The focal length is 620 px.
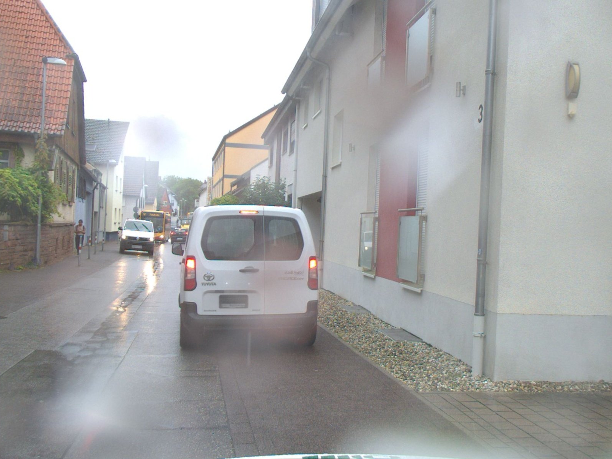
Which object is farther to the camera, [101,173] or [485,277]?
[101,173]

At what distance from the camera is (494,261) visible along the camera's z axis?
6.79 m

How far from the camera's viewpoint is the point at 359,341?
337 inches

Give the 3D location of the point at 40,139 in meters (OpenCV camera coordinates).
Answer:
(-8.87, -2.87, 20.80)

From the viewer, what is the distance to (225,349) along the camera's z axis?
7546mm

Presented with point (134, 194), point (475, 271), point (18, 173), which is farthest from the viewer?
point (134, 194)

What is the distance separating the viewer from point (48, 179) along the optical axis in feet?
64.9

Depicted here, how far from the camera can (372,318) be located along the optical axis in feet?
36.1

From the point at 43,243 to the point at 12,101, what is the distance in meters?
5.00

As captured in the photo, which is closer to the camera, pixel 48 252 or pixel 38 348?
pixel 38 348

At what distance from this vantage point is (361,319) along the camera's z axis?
1088cm

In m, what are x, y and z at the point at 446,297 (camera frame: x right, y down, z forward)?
(1.86, 0.86, 8.17)

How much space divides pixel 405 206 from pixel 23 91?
679 inches

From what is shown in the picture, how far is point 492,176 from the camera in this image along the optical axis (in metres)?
6.78

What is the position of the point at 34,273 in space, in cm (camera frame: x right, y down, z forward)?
(-778, 119, 1789)

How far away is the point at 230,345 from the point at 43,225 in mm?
15188

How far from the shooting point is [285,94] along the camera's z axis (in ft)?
74.1

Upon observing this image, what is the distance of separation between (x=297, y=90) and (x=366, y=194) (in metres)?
10.3

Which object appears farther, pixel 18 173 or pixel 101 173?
pixel 101 173

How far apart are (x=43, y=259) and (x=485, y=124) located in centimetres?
1745

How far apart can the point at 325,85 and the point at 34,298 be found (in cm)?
964

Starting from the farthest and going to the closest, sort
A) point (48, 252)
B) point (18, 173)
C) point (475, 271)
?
point (48, 252) > point (18, 173) > point (475, 271)

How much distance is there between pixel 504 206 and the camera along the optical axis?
6.62 meters
